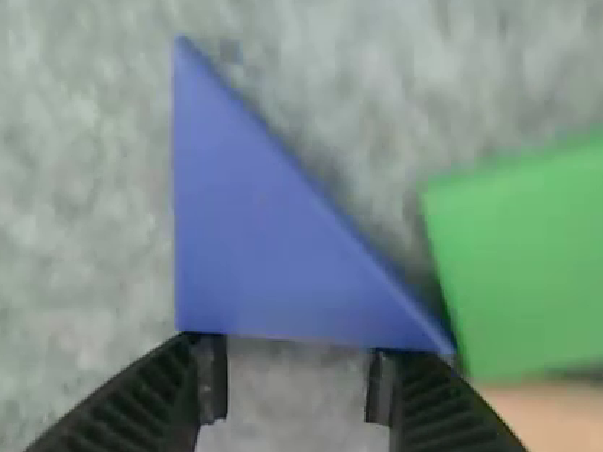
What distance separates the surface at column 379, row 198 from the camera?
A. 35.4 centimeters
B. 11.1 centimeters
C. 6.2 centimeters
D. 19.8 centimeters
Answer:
B.
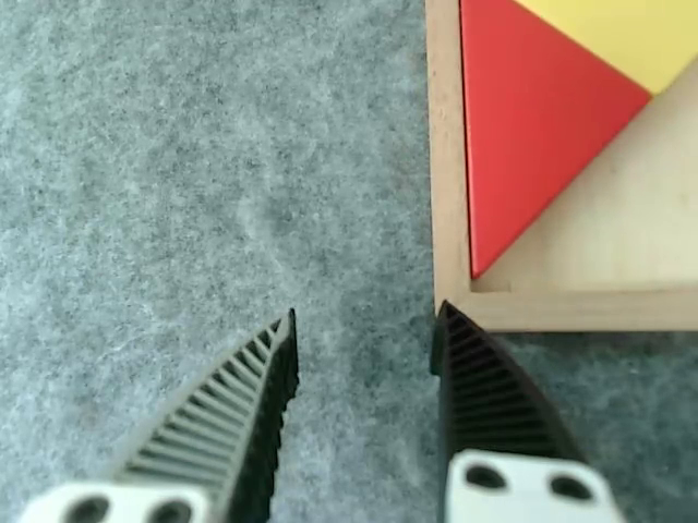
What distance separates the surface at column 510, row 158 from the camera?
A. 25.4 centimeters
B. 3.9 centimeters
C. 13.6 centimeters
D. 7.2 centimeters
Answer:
C.
